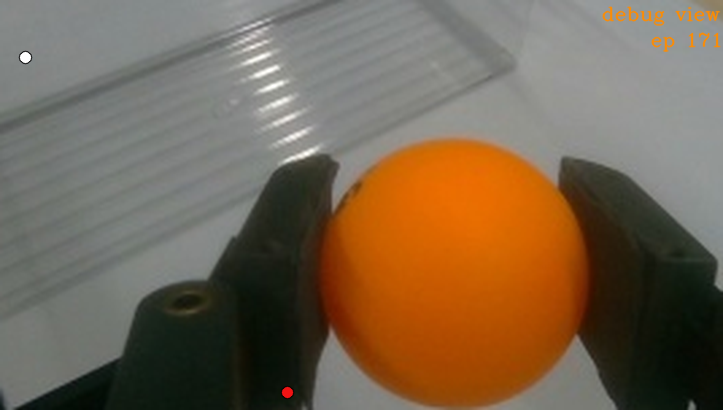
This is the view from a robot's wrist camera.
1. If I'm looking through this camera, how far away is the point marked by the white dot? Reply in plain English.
It's roughly 23.8 centimeters from the lens.
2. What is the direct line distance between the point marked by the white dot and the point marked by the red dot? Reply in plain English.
roughly 22.3 centimeters
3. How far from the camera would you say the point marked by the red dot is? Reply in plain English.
I'd estimate 7.3 centimeters.
